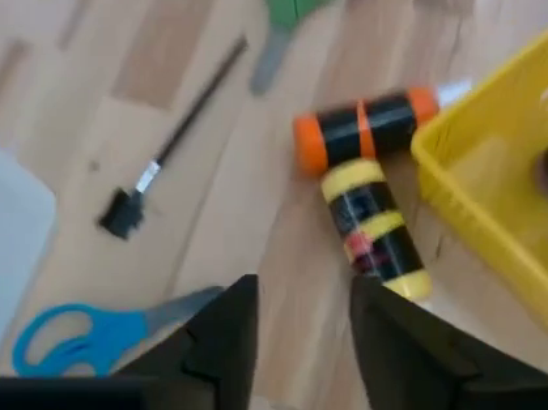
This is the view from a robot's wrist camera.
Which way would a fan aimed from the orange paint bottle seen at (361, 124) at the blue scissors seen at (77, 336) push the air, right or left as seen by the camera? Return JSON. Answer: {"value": "left"}
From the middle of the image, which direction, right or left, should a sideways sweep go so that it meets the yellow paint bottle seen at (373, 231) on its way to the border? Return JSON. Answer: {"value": "right"}
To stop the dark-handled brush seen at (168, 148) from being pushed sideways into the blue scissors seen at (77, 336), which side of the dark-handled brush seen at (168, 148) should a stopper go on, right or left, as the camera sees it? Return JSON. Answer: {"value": "left"}
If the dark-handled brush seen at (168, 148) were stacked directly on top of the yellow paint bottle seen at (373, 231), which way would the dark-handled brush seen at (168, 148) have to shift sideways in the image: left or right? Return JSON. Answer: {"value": "right"}
